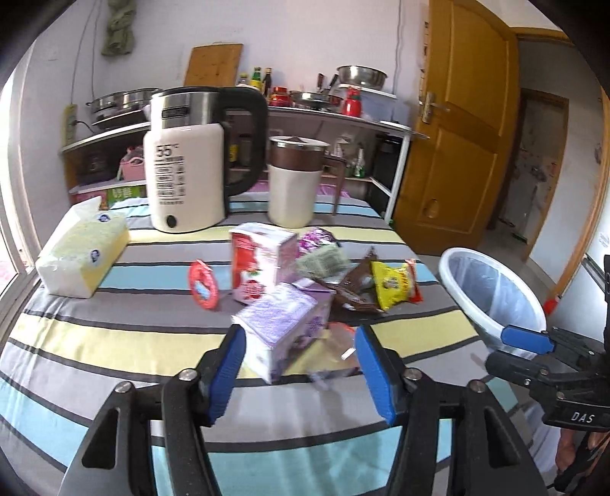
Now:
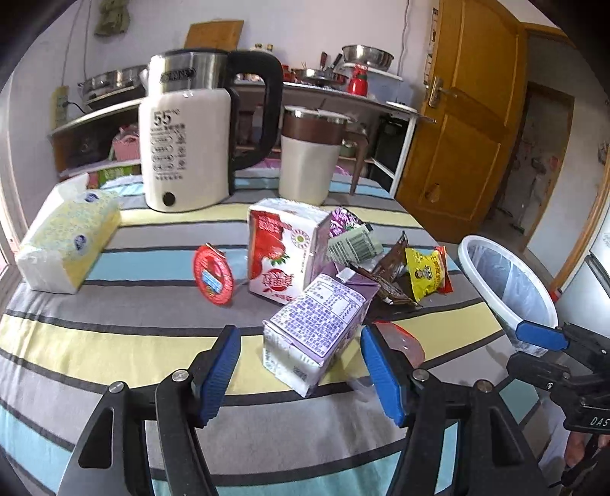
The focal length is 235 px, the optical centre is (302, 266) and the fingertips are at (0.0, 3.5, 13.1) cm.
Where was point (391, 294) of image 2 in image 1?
[353, 302]
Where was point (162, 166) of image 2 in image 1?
[165, 192]
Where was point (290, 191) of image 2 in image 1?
[277, 214]
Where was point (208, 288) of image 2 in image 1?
[199, 296]
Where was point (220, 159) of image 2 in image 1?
[215, 186]
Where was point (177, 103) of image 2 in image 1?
[176, 138]
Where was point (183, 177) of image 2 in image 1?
[183, 202]
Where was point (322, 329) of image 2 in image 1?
[275, 323]
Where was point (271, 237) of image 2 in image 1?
[246, 254]
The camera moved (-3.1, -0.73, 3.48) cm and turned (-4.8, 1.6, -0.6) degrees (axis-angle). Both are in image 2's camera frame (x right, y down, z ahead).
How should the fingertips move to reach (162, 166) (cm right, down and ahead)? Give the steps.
In image 1: (165, 192)
Lens distortion: too large to triangulate
Depth by eye ≈ 23.4 cm
Right of the camera ≈ -17.3 cm
Down from the camera ≈ -12.4 cm
Offset = (right, down, depth) - fingertips = (-17.3, -12.4, 23.4) - (0.0, 3.5, 13.1) = (-17.3, -15.9, 10.3) cm
Between the fingers? no
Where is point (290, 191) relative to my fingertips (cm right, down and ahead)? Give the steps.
In image 1: (277, 214)
Lens distortion: small
With the camera's turn undone = (277, 214) rotated by (4.8, -1.6, 0.6) degrees = (270, 192)
Disparity in x = 270 - 290 = -20 px
Pixels from centre = 270 - 302 = -32 px
Depth = (focal length × move right - pixels from centre × move ahead) / disparity = (235 × (-3.1) - (-32) × 3.48) / (-20) = (-728.5 - (-111.36)) / (-20) = -617.14 / (-20) = 30.9 cm
Right of the camera ≈ -1.6 cm
Down from the camera ≈ -10.3 cm
Offset = (right, down, depth) - fingertips = (-1.6, -10.3, 30.9) - (0.0, 3.5, 13.1) = (-1.6, -13.8, 17.8) cm
Between the fingers? no
